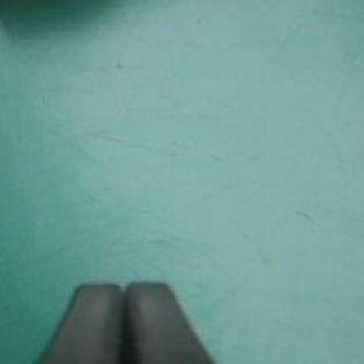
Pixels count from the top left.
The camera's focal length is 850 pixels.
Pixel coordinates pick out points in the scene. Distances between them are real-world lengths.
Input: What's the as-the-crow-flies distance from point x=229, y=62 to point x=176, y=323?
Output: Around 27.3cm, point to point.
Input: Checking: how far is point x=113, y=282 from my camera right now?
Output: It's 34.9cm away.
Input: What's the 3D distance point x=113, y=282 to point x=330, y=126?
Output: Estimated: 11.3cm.
